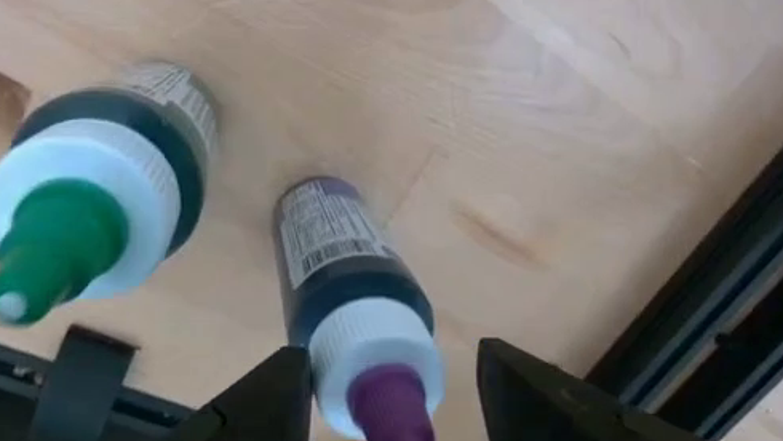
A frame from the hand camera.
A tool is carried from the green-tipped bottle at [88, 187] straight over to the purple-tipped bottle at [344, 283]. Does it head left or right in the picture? Right.
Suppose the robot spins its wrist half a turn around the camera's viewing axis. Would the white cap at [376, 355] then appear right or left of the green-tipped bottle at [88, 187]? Left.
